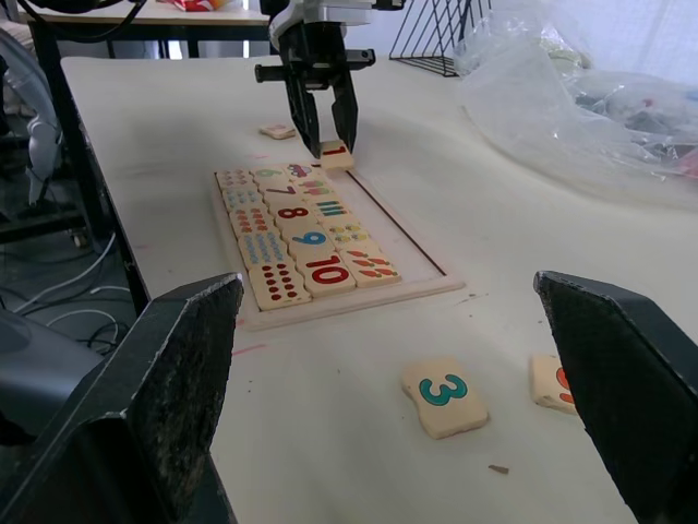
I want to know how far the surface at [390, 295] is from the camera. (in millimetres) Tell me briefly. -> The distance from the camera to the surface at [390, 295] is 244 millimetres.
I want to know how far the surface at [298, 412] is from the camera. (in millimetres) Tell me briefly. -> The distance from the camera to the surface at [298, 412] is 177 millimetres.
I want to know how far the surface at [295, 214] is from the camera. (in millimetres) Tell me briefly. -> The distance from the camera to the surface at [295, 214] is 306 millimetres.
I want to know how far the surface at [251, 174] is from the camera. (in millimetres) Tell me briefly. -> The distance from the camera to the surface at [251, 174] is 359 millimetres.
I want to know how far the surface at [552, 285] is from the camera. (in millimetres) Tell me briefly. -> The distance from the camera to the surface at [552, 285] is 96 millimetres.
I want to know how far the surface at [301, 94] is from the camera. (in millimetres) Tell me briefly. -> The distance from the camera to the surface at [301, 94] is 371 millimetres.
